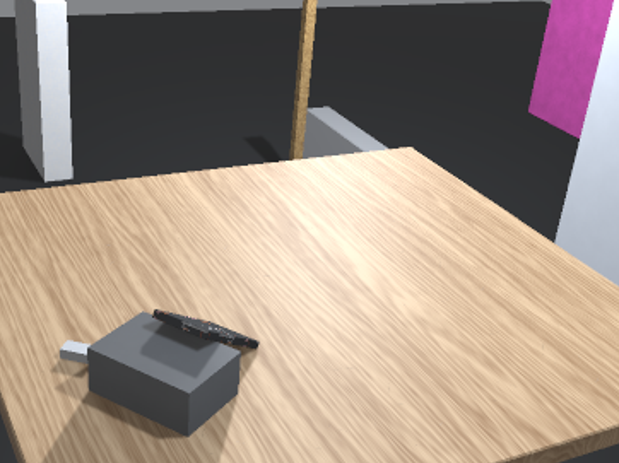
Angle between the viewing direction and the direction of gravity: 64 deg
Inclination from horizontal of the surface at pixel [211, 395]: 90 deg
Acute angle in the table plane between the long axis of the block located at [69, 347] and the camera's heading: 81 deg
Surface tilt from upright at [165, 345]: 90 deg
